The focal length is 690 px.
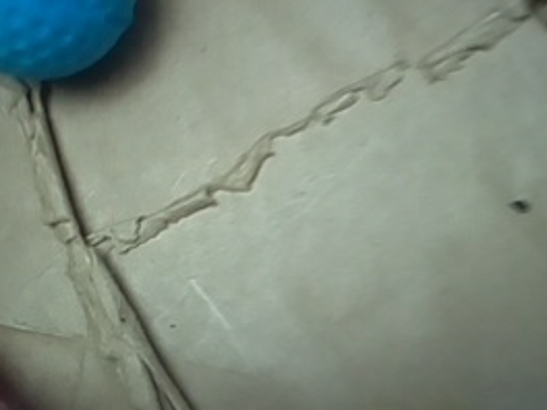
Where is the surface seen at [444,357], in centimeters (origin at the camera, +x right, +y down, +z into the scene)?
(3.4, 3.1, 13.7)

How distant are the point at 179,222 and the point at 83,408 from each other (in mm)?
44

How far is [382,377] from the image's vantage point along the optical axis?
137mm

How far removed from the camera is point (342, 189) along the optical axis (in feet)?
0.465

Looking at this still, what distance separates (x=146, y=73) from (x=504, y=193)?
79 mm

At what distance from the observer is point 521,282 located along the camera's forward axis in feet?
0.452

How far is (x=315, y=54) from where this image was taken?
14.6cm

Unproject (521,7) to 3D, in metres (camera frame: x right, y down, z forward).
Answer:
(0.051, -0.041, 0.143)

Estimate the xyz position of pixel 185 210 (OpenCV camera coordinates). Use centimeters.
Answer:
(-1.8, 0.1, 14.2)

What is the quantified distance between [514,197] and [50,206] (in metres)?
0.095

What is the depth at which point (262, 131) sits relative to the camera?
0.474 feet

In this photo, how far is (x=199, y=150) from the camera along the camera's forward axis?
5.69 inches

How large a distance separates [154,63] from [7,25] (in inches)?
1.38

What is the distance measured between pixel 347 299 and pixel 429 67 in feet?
0.167

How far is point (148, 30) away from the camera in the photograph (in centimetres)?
14.9

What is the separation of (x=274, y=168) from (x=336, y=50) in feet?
0.092

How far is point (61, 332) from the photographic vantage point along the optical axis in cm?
14.1

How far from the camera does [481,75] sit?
0.470ft
